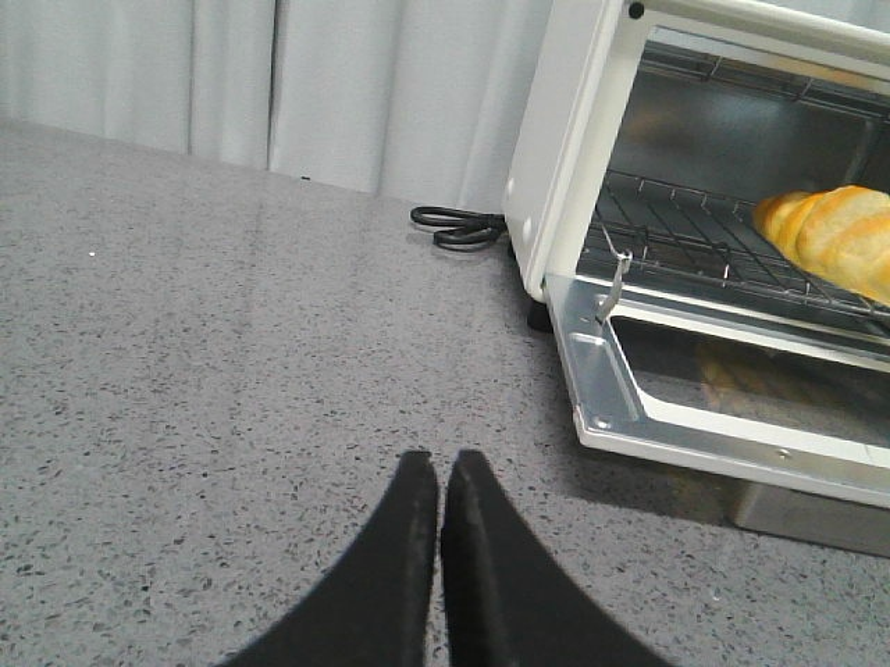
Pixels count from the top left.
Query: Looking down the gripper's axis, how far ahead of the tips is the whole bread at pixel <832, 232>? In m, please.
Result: 0.266 m
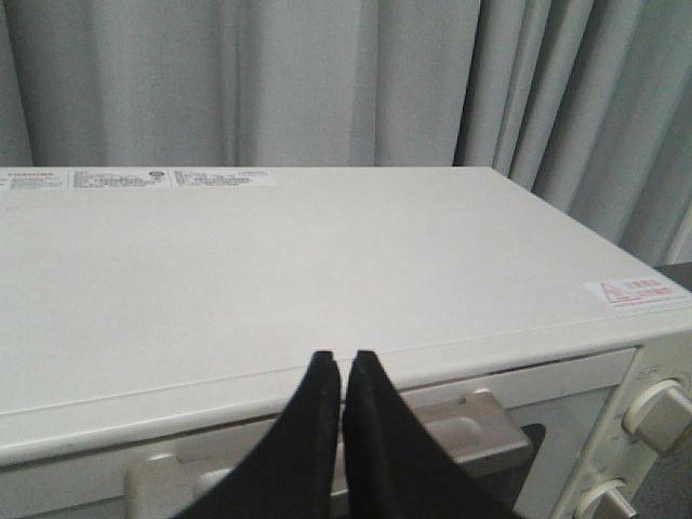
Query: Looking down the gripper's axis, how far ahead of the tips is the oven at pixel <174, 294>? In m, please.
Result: 0.091 m
